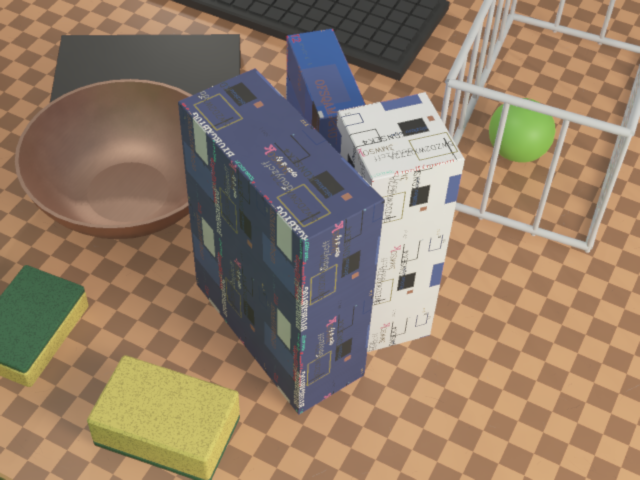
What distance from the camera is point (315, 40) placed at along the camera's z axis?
0.808m

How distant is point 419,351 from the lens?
2.731 ft

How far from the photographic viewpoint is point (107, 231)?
32.90 inches

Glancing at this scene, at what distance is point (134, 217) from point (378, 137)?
298 mm

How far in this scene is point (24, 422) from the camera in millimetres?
781

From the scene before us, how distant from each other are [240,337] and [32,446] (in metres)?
0.178

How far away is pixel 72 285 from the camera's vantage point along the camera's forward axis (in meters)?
0.831

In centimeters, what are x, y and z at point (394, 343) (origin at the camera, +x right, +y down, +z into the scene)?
(6.0, 8.3, 83.3)

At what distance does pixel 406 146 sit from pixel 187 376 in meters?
0.239

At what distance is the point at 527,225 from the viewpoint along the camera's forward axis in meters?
0.910

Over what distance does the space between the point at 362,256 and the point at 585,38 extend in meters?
0.518

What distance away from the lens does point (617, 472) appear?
769 mm

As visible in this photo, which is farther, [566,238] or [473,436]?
[566,238]

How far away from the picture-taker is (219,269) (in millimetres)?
796

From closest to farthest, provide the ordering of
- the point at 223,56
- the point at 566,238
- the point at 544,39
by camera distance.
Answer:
the point at 566,238 < the point at 223,56 < the point at 544,39

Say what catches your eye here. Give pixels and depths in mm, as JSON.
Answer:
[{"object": "sponge", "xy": [36, 321], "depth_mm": 807}]

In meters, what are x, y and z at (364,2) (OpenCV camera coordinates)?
(0.047, -0.249, 1.089)

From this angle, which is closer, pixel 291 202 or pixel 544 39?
pixel 291 202
